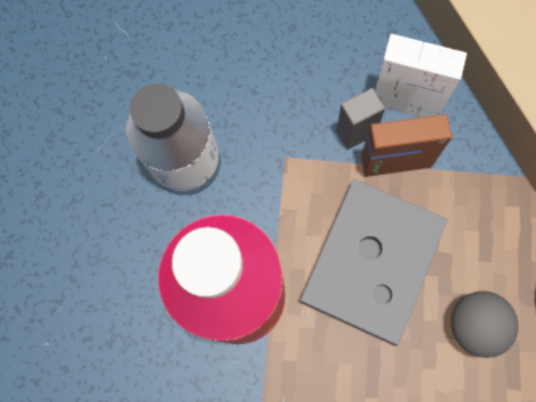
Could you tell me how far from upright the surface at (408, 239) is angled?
90°
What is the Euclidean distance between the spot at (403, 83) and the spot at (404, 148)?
5 cm
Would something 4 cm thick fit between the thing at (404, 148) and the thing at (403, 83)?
no
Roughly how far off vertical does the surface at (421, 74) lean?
1°
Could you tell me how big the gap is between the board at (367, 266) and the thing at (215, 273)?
1 cm
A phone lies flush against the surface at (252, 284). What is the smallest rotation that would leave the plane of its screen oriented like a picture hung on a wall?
29°
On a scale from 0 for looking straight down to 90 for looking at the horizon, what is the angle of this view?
13°
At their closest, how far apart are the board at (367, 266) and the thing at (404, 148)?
1 cm
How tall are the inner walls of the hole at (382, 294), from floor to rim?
1 cm
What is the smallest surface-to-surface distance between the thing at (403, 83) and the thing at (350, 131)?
1 cm
